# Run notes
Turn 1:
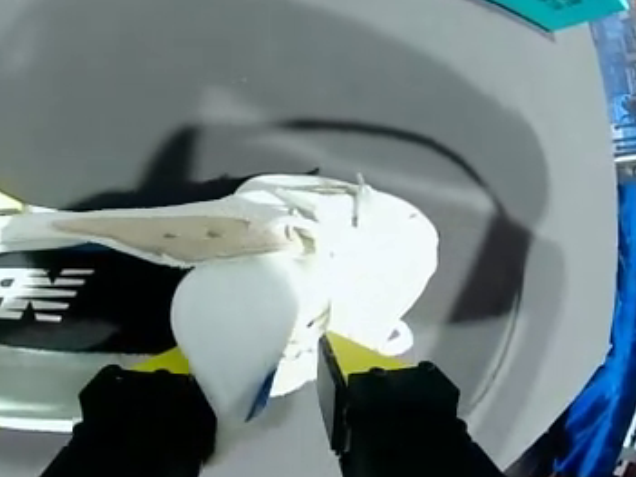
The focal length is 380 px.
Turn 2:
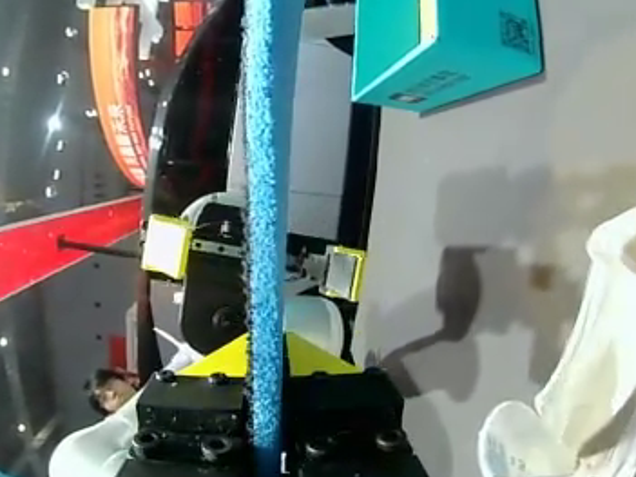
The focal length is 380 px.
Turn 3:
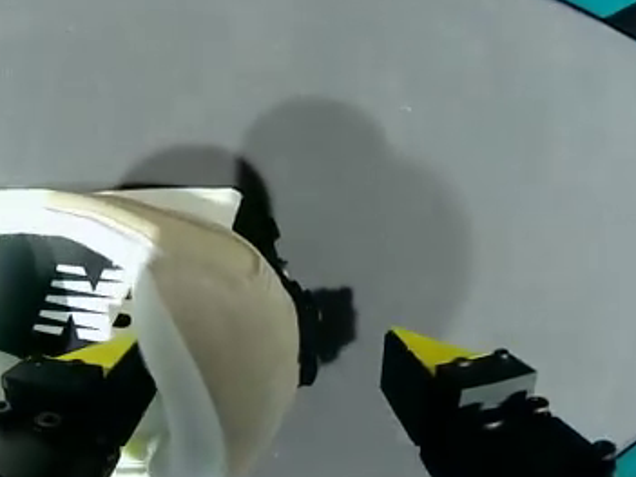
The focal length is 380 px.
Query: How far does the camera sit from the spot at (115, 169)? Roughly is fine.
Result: 153 mm
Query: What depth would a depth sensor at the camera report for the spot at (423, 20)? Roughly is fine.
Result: 179 mm
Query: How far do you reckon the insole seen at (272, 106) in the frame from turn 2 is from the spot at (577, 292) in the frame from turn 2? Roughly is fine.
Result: 354 mm
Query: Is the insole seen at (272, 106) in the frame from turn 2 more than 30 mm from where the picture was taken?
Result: yes
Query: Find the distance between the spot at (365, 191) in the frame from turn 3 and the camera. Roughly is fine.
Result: 178 mm
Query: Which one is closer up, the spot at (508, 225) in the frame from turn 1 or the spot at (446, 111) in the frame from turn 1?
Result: the spot at (446, 111) in the frame from turn 1
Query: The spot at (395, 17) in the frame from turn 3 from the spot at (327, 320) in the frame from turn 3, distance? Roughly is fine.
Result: 158 mm
